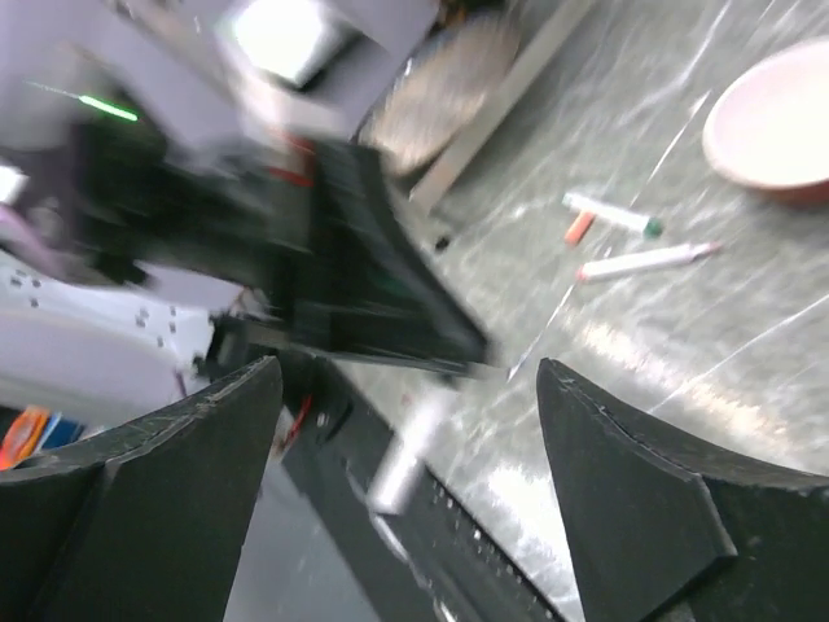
**Question:** Could you work out how far sideways the hand must move to line up with the bowl located at column 767, row 126? A rough figure will do.
**Answer:** right by 10 inches

**Question:** How far in the gripper's pointing direction does the bowl located at column 767, row 126 lie beyond the fingertips? A rough figure will do.
**Answer:** 10 inches

